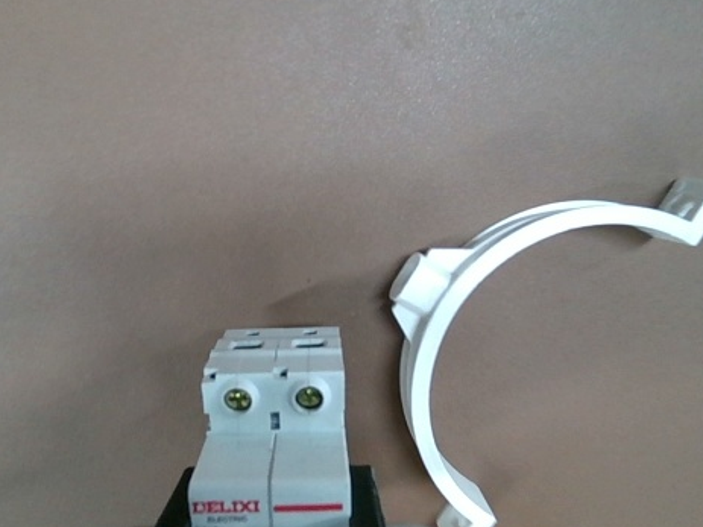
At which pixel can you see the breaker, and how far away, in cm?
(272, 447), 14.6 cm
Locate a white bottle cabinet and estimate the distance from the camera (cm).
white bottle cabinet not visible
